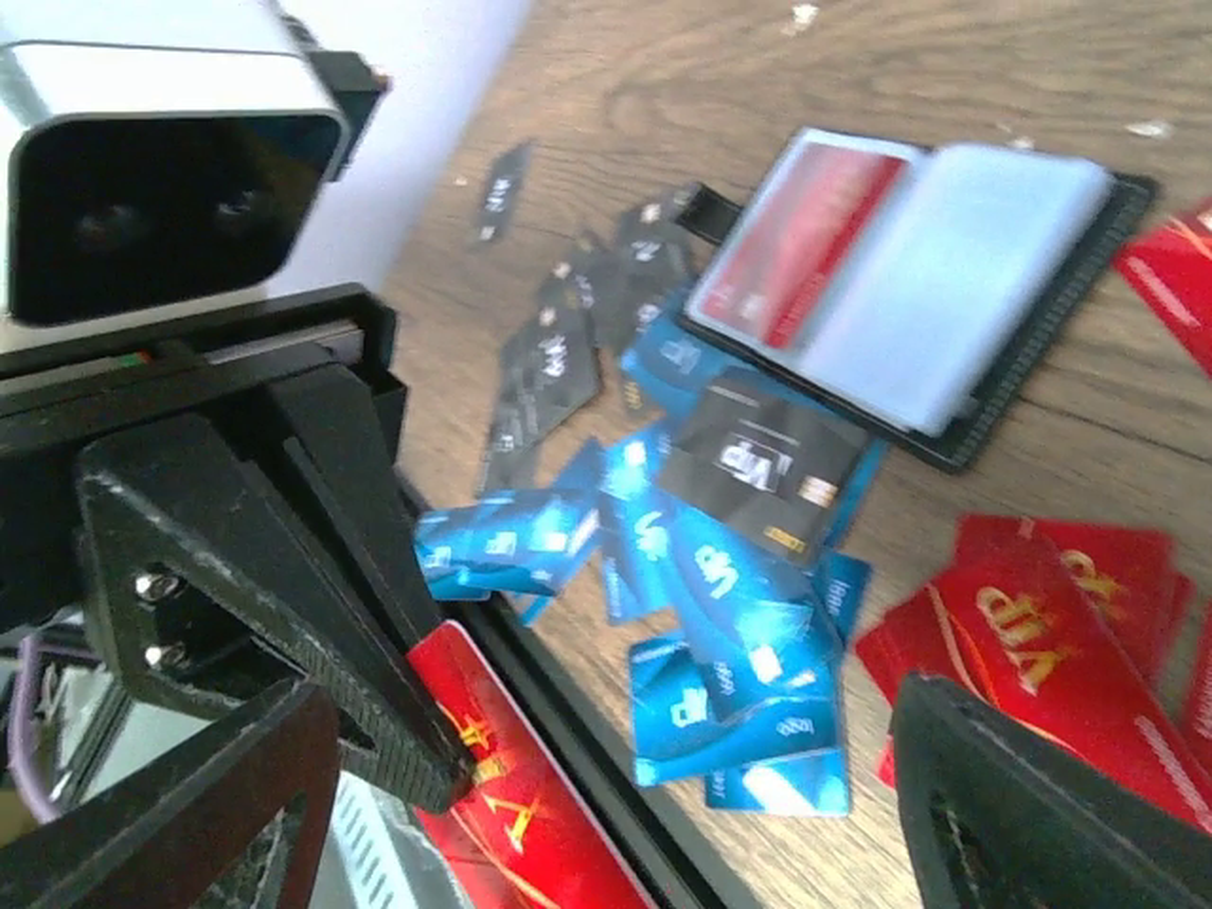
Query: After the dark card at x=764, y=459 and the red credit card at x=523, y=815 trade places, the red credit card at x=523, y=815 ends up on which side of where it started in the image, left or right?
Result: right
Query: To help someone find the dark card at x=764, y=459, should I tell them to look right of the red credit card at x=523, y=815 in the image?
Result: yes
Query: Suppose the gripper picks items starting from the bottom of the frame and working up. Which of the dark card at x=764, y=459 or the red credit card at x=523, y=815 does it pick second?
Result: the dark card
